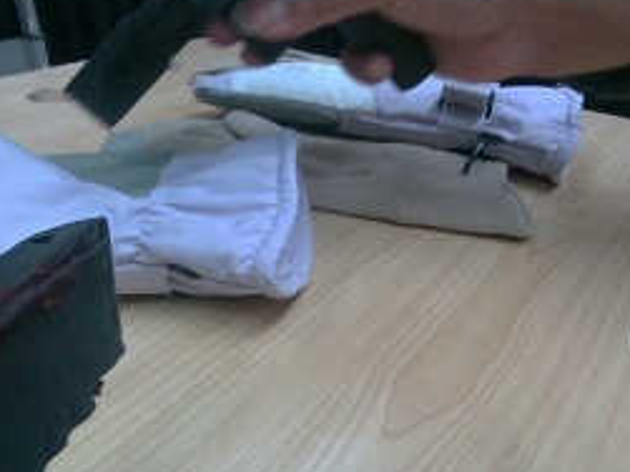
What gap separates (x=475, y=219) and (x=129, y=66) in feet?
0.571

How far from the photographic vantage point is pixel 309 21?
0.206 meters

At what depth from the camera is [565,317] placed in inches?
8.19

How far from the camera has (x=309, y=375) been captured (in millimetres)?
180

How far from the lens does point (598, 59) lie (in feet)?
0.662

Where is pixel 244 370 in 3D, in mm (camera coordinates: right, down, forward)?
(-23, 44, 181)

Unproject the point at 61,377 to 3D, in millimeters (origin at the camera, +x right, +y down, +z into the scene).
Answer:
(-36, 20, 77)

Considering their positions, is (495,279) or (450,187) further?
(450,187)

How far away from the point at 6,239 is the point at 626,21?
23.6cm

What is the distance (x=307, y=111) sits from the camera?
32.8 centimetres

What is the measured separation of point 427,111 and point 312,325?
17.3 centimetres

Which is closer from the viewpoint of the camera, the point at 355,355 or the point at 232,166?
the point at 355,355

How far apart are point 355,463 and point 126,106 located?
15.6 centimetres

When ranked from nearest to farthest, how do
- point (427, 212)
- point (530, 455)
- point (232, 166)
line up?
1. point (530, 455)
2. point (232, 166)
3. point (427, 212)

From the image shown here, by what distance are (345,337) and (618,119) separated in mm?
333

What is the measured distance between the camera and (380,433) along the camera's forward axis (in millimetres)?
160

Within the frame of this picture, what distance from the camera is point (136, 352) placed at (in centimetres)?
18.7

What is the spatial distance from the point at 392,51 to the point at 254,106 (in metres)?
0.136

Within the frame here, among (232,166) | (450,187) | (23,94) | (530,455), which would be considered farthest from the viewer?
(23,94)

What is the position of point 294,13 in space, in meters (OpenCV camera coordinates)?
(-0.008, -0.084, 0.203)

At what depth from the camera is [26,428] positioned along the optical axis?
0.070m

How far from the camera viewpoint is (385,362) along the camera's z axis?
0.608ft

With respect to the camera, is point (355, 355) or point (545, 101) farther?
point (545, 101)
